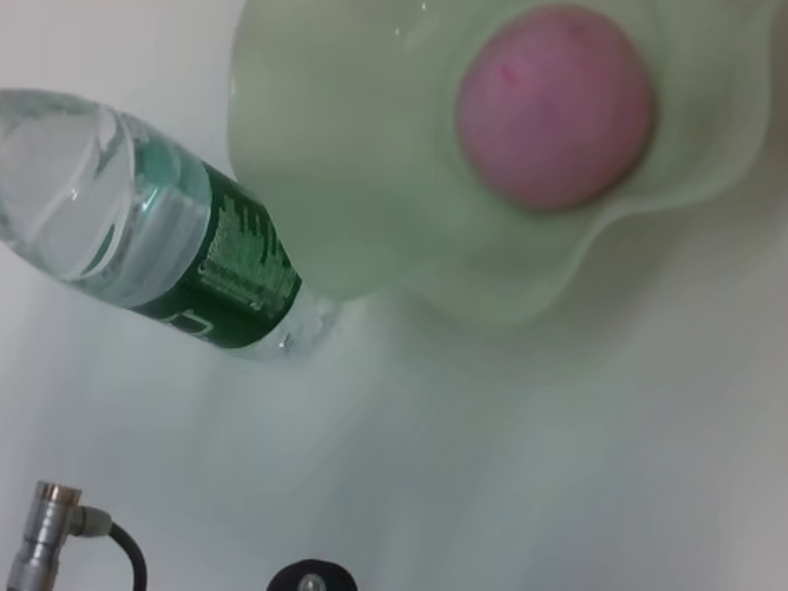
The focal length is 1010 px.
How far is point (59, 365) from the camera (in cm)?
48.3
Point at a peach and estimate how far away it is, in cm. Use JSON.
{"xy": [556, 106], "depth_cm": 32.1}
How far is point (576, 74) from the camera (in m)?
0.320
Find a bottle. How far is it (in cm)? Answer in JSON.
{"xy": [124, 205], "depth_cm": 31.7}
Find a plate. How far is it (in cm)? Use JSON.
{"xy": [358, 205], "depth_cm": 37.3}
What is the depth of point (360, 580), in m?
0.367
